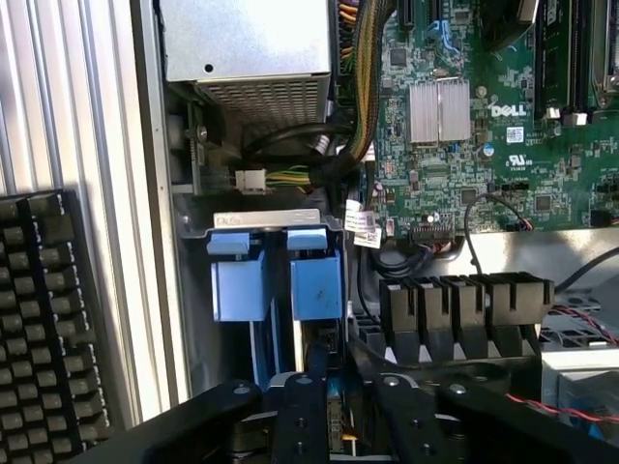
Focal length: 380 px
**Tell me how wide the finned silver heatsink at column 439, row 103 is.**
44 millimeters

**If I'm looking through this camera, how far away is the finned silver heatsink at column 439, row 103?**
280 millimeters

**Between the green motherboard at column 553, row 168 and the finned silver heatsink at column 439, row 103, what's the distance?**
104 millimeters

